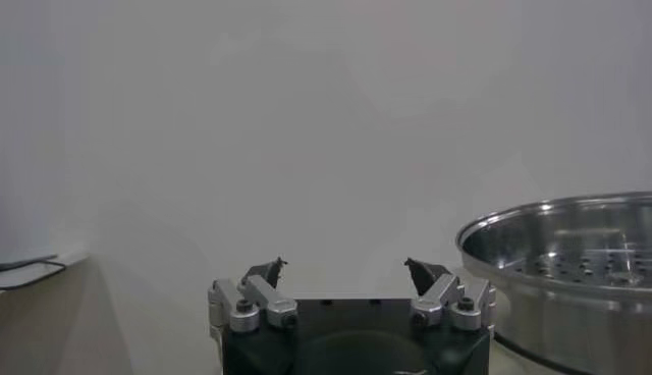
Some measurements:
(1) Looking at this photo, what's the depth of the spot at [437, 237]? Report lengths in cm.
Solution: about 64.6 centimeters
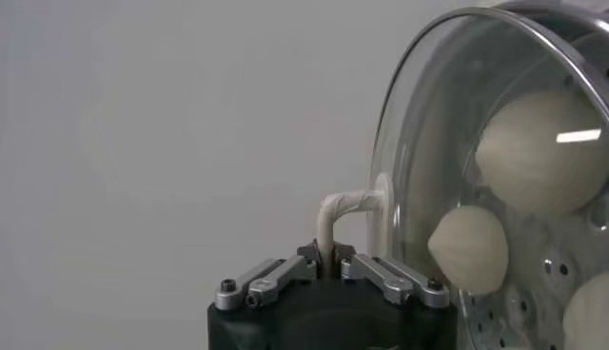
(2) Looking at this photo, what's the depth of the spot at [169, 143]? Report lengths in cm.
Solution: about 49.4 centimeters
